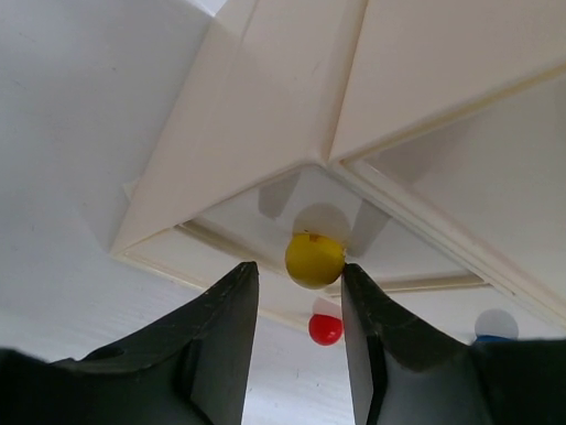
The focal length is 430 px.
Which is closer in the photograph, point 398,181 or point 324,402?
point 398,181

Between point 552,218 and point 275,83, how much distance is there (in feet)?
0.269

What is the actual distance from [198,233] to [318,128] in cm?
7.5

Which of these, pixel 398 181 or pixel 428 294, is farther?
pixel 428 294

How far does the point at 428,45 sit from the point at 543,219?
1.76 inches

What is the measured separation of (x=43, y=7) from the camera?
0.224 m

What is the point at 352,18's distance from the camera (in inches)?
4.26

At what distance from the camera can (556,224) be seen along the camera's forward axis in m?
0.088

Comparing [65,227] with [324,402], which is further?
[324,402]

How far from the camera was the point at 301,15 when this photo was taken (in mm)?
138

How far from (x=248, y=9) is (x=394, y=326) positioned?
0.176 m

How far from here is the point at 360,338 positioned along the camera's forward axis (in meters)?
0.085

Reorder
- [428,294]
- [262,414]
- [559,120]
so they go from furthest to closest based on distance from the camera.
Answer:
[262,414] > [428,294] > [559,120]

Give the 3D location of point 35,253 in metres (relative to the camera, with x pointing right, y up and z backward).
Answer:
(-0.110, -0.019, -0.199)

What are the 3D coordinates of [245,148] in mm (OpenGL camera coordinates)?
(-11, 18, -125)

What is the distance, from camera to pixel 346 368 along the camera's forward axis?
290 mm

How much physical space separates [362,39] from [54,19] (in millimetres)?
191

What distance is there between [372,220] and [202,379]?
0.058 meters

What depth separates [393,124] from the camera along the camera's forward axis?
77 millimetres

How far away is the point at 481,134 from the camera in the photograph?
2.77 inches

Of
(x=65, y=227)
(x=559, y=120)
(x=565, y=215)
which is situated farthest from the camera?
(x=65, y=227)

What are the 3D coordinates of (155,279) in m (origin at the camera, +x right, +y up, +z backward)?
(-0.066, -0.035, -0.228)

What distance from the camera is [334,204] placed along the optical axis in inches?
4.30
